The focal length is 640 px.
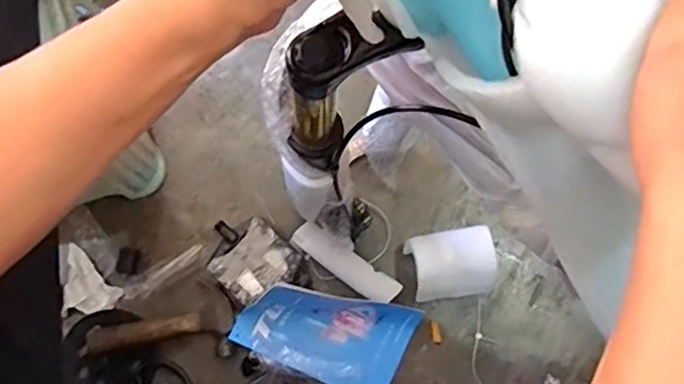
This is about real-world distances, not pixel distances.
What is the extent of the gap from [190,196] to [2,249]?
568mm

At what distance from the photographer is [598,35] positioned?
26.5 centimetres

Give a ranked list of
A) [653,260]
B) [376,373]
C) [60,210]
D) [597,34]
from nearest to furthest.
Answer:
[653,260] < [597,34] < [60,210] < [376,373]

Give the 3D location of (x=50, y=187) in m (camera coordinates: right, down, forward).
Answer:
(-0.132, -0.002, 0.293)

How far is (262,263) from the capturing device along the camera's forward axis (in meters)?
0.807

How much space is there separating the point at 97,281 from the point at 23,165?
0.585 m

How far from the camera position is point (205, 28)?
0.978ft

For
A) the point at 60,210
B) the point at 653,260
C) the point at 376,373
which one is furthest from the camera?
the point at 376,373

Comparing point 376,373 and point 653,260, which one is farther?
point 376,373

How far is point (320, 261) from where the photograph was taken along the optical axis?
79.5cm

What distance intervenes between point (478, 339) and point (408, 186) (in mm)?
220

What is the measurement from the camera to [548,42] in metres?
0.274

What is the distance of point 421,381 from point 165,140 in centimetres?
46.9

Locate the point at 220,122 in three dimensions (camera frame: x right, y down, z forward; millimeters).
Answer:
(-168, -96, 887)

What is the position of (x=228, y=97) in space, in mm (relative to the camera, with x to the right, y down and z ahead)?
(-157, -131, 892)

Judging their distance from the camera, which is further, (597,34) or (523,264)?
(523,264)

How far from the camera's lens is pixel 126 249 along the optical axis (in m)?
0.830

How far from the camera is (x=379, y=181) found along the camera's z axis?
0.864m

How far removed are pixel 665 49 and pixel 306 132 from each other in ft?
1.052

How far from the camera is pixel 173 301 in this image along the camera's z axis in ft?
2.719

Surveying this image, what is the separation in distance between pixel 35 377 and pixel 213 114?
459 mm

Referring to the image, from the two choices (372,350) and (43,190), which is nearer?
(43,190)

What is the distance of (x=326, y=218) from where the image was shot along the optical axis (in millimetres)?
776
